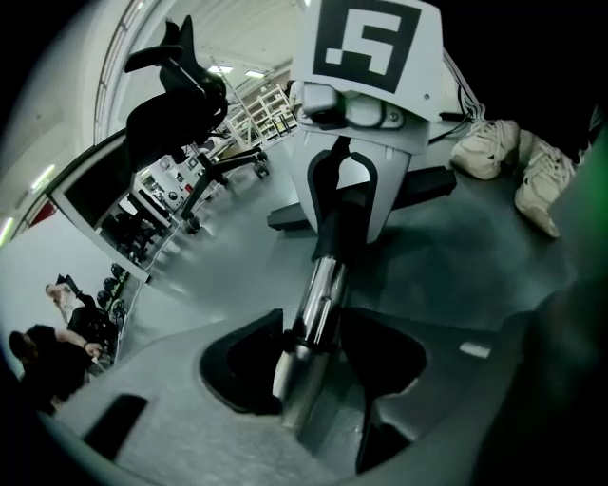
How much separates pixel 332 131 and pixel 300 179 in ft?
0.203

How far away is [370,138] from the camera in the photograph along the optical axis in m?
0.111

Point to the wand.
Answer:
(301,357)

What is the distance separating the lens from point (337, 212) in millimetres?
163

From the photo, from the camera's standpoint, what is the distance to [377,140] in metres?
0.109

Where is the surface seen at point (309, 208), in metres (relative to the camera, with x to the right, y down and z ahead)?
(0.001, -0.039, 0.169)

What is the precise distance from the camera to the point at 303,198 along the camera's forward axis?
16.6cm

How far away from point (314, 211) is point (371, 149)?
9.0cm

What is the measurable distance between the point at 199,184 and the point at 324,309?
771 millimetres

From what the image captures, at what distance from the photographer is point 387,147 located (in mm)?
109

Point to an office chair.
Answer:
(180, 105)

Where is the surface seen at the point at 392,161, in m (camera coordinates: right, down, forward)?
(0.078, -0.072, 0.111)

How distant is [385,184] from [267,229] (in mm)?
249

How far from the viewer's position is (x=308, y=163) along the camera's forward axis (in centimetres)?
14.5

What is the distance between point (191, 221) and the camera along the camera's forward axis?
1.630 feet

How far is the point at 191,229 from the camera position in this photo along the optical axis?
1.617 ft
